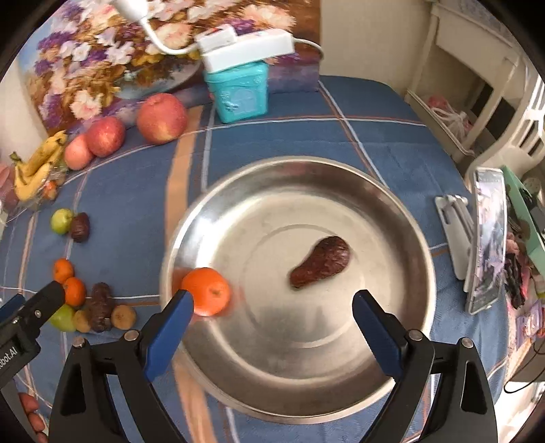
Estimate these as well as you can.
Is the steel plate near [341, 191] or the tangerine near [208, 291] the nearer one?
The tangerine.

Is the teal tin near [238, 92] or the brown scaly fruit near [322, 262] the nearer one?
The brown scaly fruit.

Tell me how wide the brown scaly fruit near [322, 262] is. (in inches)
1.0 inches.

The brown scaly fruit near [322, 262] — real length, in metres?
0.054 metres.

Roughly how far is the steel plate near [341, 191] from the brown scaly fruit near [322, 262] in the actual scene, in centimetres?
8.1 centimetres.

